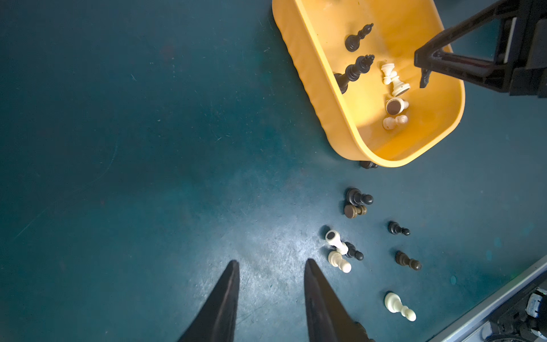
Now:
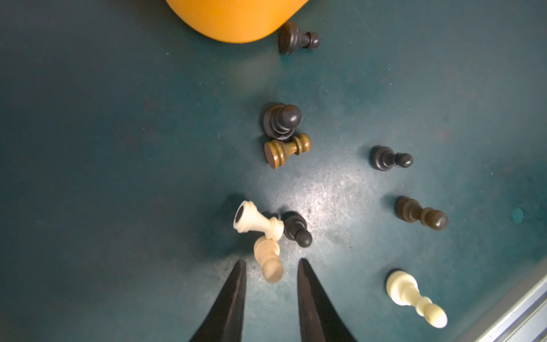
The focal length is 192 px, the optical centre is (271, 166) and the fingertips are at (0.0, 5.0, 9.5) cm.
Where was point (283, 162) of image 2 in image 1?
[355, 216]
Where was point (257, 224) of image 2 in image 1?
[337, 243]
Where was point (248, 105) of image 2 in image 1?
[341, 184]
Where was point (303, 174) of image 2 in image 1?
[357, 225]
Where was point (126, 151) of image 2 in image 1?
[288, 190]
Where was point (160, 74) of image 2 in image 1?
[310, 160]
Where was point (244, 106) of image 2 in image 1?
[339, 184]
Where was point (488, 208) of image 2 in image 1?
[439, 270]
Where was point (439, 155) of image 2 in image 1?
[419, 234]
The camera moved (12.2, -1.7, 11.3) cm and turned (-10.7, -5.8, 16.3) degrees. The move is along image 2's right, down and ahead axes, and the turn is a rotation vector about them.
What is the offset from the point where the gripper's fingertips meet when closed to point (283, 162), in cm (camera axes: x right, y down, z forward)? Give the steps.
Same point in image 1: (355, 216)
Lens distortion: small
Corrected for the turn = (355, 216) rotated by (10.7, 5.8, -16.3) degrees = (383, 152)
Shift in x = 383 − 283 = 100 px
Pixels from centre = 383 − 271 = 112 px
Depth = (focal length × move right − pixels from centre × move ahead) ÷ shift = (192 × 12.2 − 112 × 11.3) ÷ 100 = (2342.4 − 1265.6) ÷ 100 = 1076.8 ÷ 100 = 10.8 cm
Right of the camera = (x − centre x) × depth ÷ focal length = (283 − 271) × 10.8 ÷ 192 = 0.7 cm
Down from the camera = (y − centre y) × depth ÷ focal length = (162 − 166) × 10.8 ÷ 192 = -0.2 cm
From the fingertips = (right, down, depth) − fingertips = (0.7, -0.2, 10.8) − (0.0, 5.0, 9.5) = (0.7, -5.2, 1.3) cm
Between the fingers? no
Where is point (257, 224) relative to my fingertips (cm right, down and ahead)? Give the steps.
Same point in image 1: (337, 243)
Lens distortion: small
Corrected for the turn = (337, 243) rotated by (10.7, 5.8, -16.3) degrees = (370, 183)
Shift in x = 370 − 257 = 113 px
Pixels from centre = 370 − 271 = 99 px
Depth = (focal length × move right − pixels from centre × move ahead) ÷ shift = (192 × 12.2 − 99 × 11.3) ÷ 113 = (2342.4 − 1118.7) ÷ 113 = 1223.7 ÷ 113 = 10.8 cm
Right of the camera ≈ -0.8 cm
Down from the camera ≈ 3.1 cm
From the fingertips = (right, down, depth) − fingertips = (-0.8, 3.1, 10.8) − (0.0, 5.0, 9.5) = (-0.8, -1.9, 1.3) cm
Between the fingers? no
